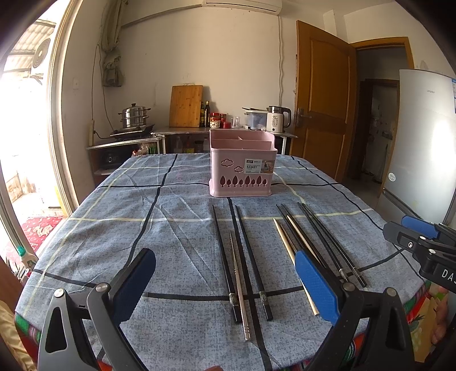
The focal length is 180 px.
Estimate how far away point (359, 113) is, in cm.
212.4
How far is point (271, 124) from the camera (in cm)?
132.3
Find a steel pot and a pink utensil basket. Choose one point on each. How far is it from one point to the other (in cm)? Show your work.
Steel pot: at (135, 116), depth ≈ 125.2 cm
Pink utensil basket: at (242, 156), depth ≈ 36.0 cm
Difference in the image plane ≈ 103.6 cm
Depth difference = 125.2 − 36.0 = 89.2 cm
Straight-line distance = √(difference in the image plane² + depth difference²) = √(103.6² + 89.2²) = 136.7 cm
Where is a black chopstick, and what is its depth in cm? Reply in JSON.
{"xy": [263, 298], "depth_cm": 17.9}
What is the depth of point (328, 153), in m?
1.579
